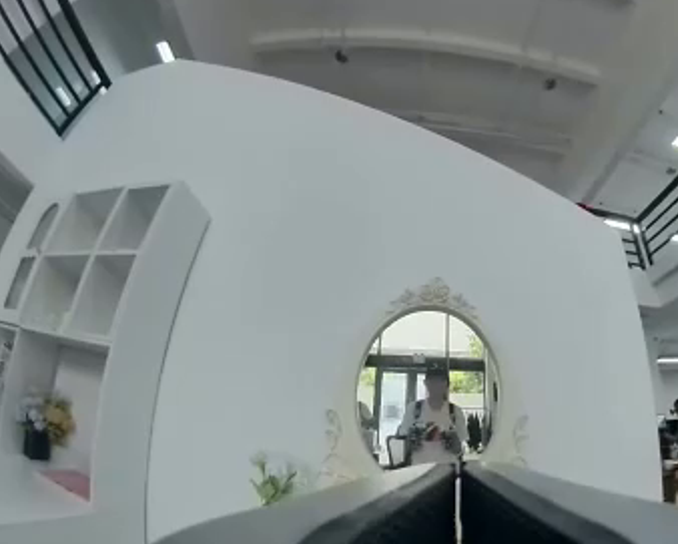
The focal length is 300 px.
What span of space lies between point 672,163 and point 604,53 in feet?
8.171

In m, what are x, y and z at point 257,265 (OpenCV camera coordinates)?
(-0.318, -0.025, 1.252)

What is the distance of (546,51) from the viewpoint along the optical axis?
3.331m

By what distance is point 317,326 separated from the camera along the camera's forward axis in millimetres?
1062

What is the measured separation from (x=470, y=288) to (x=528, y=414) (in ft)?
1.596

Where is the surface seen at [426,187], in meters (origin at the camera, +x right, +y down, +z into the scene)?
(0.363, -0.379, 1.287)

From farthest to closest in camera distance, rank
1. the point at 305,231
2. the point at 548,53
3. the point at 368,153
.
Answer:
the point at 548,53, the point at 368,153, the point at 305,231

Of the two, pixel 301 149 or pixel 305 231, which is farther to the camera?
pixel 301 149

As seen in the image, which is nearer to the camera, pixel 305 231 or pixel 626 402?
pixel 626 402

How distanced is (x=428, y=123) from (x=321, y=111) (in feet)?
12.732

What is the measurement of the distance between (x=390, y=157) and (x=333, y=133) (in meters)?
0.361

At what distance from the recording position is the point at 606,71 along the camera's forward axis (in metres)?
3.122

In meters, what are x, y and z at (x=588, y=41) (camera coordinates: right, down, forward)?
(3.213, -3.644, 2.908)

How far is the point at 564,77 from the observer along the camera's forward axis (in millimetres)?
3423

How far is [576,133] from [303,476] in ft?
20.078

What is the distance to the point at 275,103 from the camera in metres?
1.854

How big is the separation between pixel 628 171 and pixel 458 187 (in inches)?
215.26

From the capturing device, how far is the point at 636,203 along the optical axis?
3.560 meters

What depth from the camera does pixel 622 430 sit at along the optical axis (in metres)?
0.636

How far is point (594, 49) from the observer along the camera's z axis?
2.945 meters

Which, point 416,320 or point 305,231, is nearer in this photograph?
point 416,320

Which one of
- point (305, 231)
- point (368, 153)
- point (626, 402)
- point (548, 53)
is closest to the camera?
point (626, 402)

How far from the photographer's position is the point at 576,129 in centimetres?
399.0
